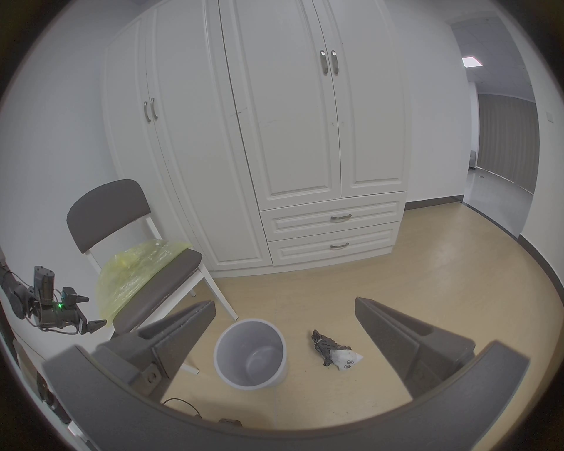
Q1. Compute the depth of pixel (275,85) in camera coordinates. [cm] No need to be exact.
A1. 46

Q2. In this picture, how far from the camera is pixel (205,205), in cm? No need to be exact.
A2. 70

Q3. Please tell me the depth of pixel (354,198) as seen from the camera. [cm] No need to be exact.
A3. 70

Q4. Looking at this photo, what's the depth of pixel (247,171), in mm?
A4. 630

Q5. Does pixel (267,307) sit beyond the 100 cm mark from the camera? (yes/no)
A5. no

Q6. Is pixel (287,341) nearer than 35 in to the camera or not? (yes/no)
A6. yes

